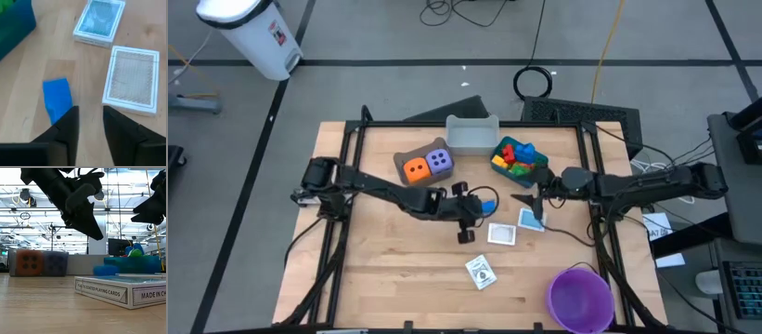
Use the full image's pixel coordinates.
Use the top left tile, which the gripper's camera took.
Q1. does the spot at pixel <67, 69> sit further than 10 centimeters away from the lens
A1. yep

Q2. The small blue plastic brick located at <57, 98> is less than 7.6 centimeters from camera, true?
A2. nope

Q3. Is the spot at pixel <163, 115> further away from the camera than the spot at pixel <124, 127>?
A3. yep

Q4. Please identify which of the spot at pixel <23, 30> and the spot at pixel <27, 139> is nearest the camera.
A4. spot at pixel <27, 139>

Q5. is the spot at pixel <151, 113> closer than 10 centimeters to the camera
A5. nope

